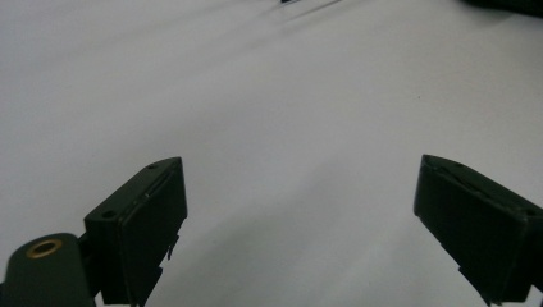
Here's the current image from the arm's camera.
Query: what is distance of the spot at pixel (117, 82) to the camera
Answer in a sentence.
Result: Looking through the camera, the spot at pixel (117, 82) is about 0.18 metres away.
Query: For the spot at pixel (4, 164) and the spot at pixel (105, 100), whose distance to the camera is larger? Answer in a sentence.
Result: In this photo, of the spot at pixel (4, 164) and the spot at pixel (105, 100), the more distant one is the spot at pixel (105, 100).
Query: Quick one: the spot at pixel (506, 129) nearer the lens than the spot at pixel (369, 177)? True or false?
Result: False.
